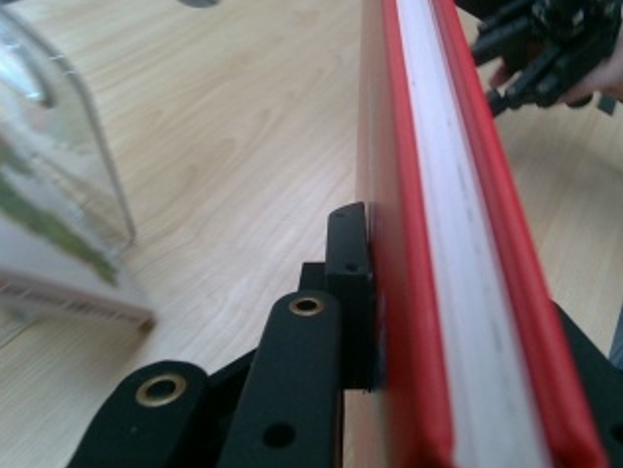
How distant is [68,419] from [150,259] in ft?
0.344

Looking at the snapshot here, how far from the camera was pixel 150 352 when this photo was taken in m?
0.272

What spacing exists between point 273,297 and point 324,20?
0.338 meters

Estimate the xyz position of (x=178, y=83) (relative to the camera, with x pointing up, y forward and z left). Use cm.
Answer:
(13.5, 39.4, 11.8)

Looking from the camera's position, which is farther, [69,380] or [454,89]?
[69,380]

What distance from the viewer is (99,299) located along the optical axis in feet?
0.722

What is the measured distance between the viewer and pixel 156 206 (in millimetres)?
326

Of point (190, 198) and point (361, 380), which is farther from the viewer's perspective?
point (190, 198)

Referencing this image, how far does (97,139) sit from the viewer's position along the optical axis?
0.728 feet

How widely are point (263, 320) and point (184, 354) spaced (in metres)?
0.053

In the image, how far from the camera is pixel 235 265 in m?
0.310

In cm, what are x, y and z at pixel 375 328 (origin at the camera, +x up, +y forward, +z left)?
(-1.9, 8.6, -1.3)

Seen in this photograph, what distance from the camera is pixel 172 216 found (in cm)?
32.4

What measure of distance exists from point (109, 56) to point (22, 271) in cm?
29.6

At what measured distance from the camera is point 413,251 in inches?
2.52

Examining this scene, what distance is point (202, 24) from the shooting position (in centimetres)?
44.3

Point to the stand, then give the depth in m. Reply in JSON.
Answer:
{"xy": [18, 164], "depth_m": 0.247}
